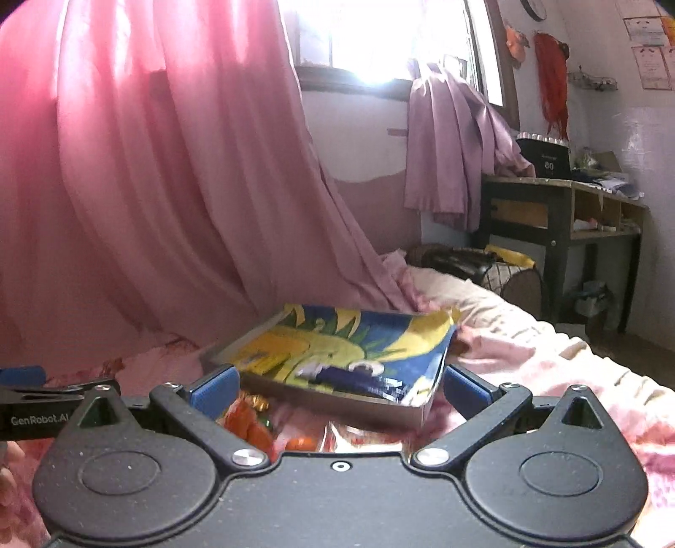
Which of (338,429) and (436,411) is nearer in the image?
(338,429)

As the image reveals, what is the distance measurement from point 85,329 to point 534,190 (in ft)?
3.77

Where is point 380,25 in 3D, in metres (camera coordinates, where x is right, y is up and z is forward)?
(0.125, 0.849, 0.735)

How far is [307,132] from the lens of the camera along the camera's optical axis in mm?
575

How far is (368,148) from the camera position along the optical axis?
0.79m

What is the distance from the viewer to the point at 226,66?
523 millimetres

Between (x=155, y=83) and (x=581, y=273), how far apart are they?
6.886 feet

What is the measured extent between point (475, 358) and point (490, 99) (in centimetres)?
109.5

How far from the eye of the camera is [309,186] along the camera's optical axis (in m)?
0.63

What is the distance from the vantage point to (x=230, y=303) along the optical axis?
68.1cm

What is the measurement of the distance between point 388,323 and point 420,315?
2.43 inches

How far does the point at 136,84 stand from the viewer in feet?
1.54

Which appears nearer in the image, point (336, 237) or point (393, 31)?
point (336, 237)

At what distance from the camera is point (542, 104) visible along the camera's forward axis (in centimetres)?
103.2

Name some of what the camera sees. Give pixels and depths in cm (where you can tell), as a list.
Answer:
- mauve cloth (454, 147): 78.5 cm
- bright window (380, 37)
- dark wooden desk (560, 210): 65.5 cm
- silvery wrapper (351, 433): 32.9 cm

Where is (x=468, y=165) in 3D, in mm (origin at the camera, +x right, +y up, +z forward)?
(364, 361, 803)

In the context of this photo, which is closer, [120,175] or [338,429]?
[338,429]

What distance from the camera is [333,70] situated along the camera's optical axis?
0.69 metres
